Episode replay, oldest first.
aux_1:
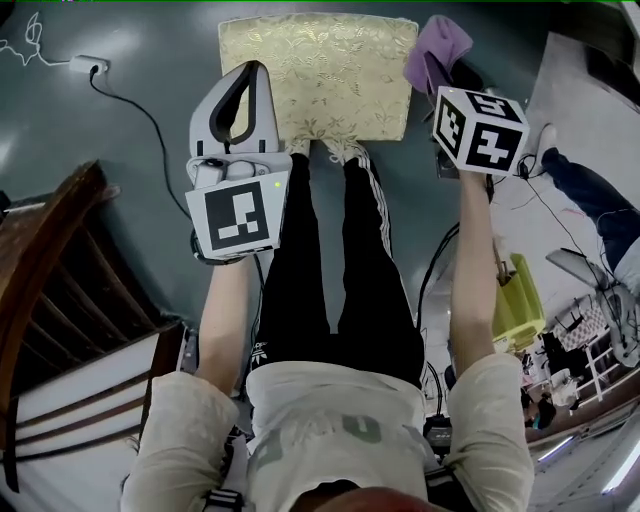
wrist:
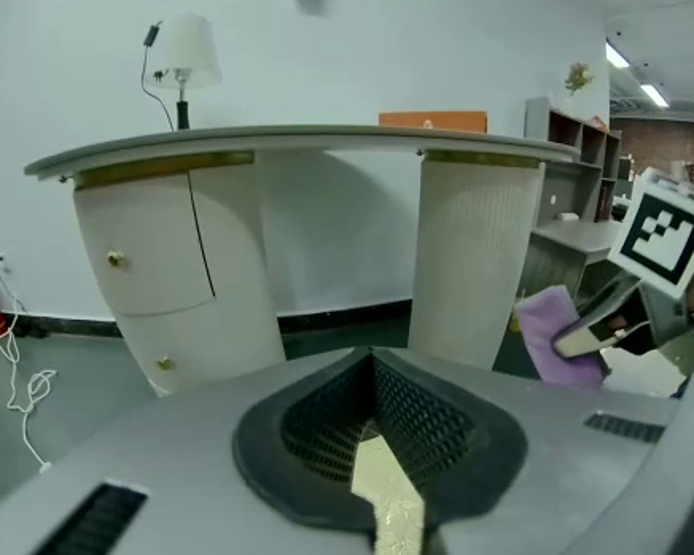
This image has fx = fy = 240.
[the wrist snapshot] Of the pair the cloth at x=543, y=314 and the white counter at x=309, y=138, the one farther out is the white counter.
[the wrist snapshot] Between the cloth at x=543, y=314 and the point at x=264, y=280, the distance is 21.3 inches.
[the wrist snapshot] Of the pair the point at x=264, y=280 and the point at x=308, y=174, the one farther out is the point at x=308, y=174.
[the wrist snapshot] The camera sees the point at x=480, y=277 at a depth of 18.9 inches.
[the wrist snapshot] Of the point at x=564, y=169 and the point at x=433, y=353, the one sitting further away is the point at x=564, y=169.
